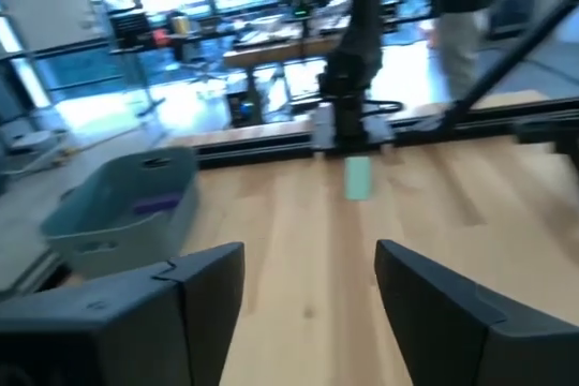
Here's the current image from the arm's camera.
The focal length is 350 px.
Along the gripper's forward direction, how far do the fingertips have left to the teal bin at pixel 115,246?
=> 0.219 m along the approach axis.
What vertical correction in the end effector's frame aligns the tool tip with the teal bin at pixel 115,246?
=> Move the gripper 0.113 m down.
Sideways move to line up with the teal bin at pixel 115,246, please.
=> Something like 0.176 m to the left.
